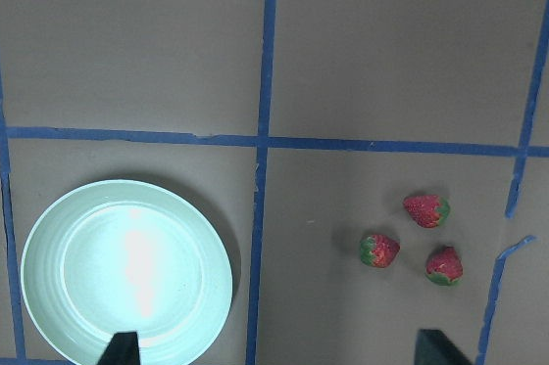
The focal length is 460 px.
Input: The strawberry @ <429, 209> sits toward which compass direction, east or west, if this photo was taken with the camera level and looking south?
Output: West
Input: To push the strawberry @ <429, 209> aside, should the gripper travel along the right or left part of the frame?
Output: Right
